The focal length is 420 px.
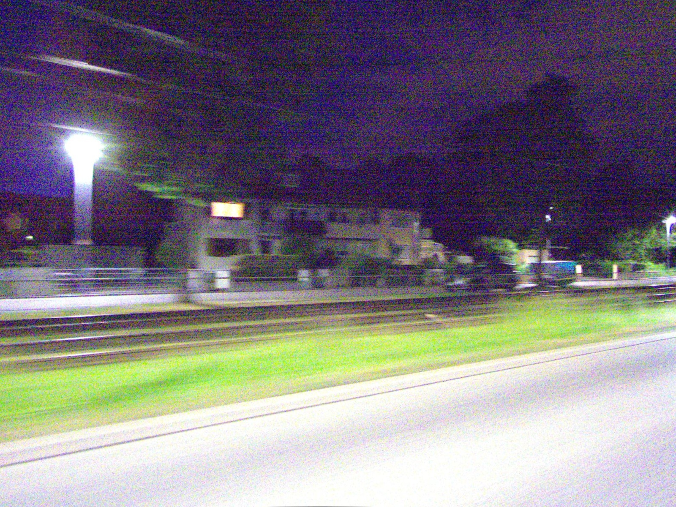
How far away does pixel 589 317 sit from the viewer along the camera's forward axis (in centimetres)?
887

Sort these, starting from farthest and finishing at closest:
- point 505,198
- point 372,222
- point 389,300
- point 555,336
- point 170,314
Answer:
1. point 372,222
2. point 505,198
3. point 389,300
4. point 170,314
5. point 555,336

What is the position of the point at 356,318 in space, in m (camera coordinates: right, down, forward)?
(0.45, 1.55, 10.40)

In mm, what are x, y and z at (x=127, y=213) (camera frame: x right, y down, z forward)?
(-33050, -6113, 63972)

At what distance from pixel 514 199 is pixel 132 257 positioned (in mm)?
28686

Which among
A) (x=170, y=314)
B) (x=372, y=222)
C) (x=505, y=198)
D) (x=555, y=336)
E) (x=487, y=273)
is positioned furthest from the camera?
(x=372, y=222)

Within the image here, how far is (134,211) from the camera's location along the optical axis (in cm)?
6445

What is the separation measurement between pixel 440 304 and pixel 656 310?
5544 millimetres

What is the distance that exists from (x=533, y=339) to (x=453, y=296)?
27.5 ft

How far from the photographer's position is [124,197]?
63.2 metres

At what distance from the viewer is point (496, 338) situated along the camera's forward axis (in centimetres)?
689

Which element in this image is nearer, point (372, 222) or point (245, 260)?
point (245, 260)

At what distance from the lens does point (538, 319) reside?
25.3 feet

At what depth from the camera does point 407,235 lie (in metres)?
37.9

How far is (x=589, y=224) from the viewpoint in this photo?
54.9 metres

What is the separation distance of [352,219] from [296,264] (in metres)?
12.3

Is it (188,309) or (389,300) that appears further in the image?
(389,300)

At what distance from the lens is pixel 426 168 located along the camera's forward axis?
6328cm

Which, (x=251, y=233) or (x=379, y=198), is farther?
(x=379, y=198)

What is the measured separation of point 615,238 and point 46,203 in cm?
7601

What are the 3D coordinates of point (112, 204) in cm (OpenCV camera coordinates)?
(-3620, -751, 6538)

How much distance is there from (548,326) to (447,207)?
1962 inches

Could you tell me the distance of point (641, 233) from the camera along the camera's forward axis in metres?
52.4
